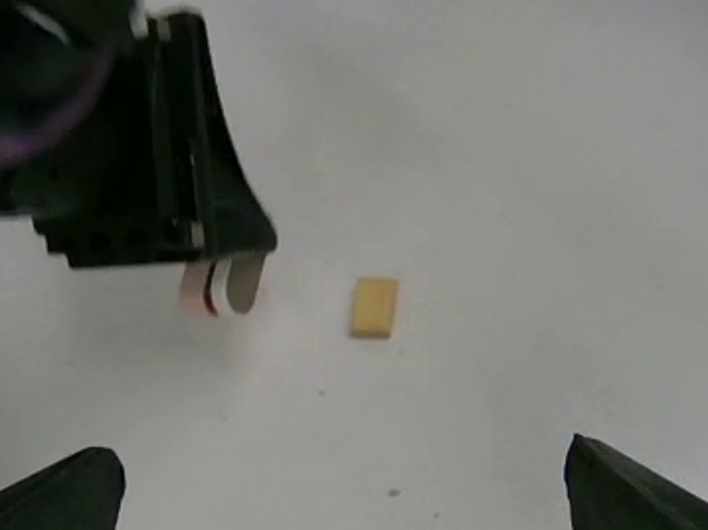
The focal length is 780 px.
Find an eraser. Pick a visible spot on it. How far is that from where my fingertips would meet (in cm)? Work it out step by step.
Where the fingertips would meet: at (342, 460), depth ≈ 14.9 cm
Eraser: at (372, 307), depth ≈ 43.2 cm
Ahead = object depth - fingertip depth = 43.2 - 14.9 = 28.3 cm
Right of the fingertips ≈ 0.7 cm
Down from the fingertips ≈ -4.8 cm
Straight-line distance = sqrt(ahead^2 + right^2 + down^2) = sqrt(28.3^2 + 0.7^2 + (-4.8)^2) = 28.7 cm
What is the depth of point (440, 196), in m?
0.466
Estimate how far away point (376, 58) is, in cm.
52.2
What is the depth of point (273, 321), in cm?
45.4
